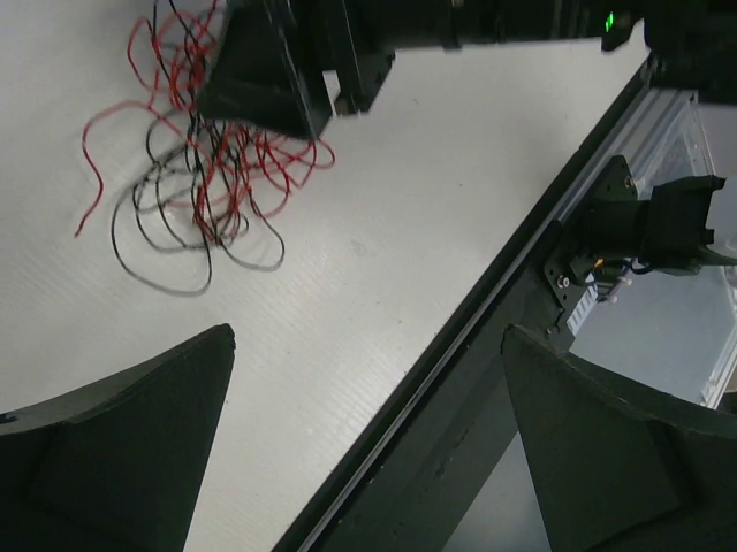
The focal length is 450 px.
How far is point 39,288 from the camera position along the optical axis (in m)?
0.24

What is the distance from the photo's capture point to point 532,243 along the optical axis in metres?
0.48

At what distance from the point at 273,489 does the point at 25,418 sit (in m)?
0.29

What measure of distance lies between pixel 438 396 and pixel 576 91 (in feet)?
1.19

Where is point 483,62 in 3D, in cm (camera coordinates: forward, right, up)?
(40.7, 10.1, 20.0)

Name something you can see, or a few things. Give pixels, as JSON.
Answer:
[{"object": "cables", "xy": [202, 185]}]

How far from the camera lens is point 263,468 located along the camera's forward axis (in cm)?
32.8

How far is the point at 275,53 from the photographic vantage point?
7.67 inches

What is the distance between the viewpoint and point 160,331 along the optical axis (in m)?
0.28

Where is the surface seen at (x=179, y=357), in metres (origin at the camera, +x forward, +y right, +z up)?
(0.111, -0.047, -0.018)

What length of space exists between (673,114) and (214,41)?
2.011 feet

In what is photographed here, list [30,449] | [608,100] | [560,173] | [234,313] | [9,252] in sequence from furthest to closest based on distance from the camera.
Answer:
[608,100] > [560,173] > [234,313] > [9,252] > [30,449]

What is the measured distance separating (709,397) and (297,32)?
927mm

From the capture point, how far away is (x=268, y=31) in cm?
18.7

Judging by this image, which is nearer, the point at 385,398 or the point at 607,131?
the point at 385,398

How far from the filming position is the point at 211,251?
0.29 metres

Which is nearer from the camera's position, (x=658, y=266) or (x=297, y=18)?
(x=297, y=18)

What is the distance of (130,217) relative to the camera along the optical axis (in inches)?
10.39
